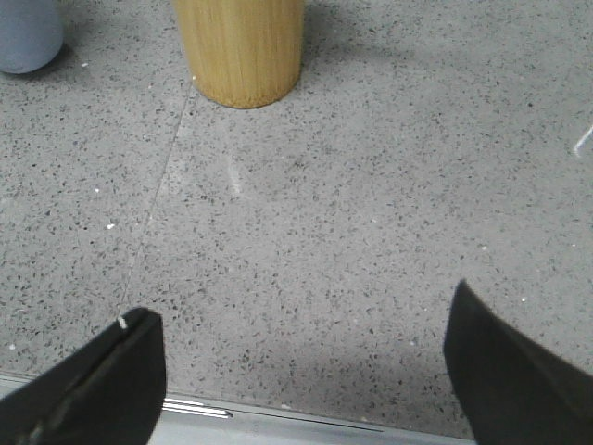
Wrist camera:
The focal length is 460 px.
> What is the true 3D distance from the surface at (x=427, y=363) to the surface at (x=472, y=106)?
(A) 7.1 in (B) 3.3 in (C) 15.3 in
(A)
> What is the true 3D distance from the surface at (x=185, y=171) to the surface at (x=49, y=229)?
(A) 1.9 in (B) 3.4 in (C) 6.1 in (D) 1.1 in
(B)
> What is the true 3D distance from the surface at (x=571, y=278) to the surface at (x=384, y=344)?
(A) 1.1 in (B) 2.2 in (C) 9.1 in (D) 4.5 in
(D)
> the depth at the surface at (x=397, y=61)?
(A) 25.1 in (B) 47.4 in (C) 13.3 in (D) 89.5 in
(C)
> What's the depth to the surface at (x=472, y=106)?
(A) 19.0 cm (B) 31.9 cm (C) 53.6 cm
(B)
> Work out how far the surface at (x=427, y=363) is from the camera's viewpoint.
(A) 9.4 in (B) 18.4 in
(A)
